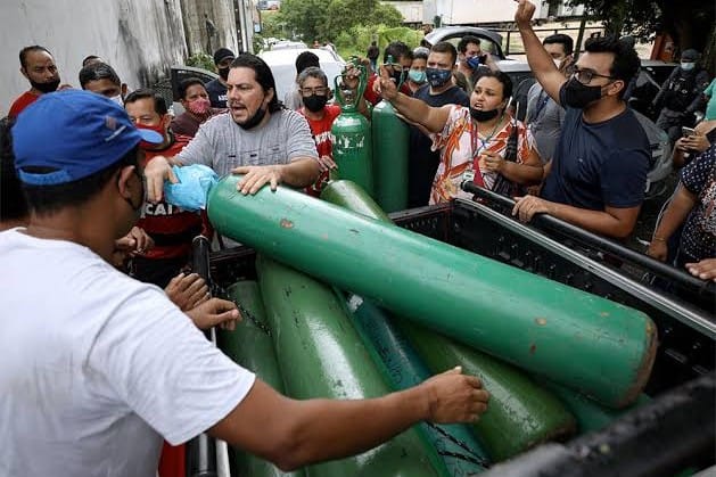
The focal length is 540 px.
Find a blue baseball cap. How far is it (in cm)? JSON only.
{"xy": [73, 137], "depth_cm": 92.1}
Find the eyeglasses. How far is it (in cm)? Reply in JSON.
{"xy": [587, 75], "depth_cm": 186.4}
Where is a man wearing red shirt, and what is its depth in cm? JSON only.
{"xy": [161, 214], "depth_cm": 192.0}
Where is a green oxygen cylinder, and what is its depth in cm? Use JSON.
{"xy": [450, 292], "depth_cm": 123.3}
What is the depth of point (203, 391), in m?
0.83
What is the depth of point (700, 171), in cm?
176.2
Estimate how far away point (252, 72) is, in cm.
190.6
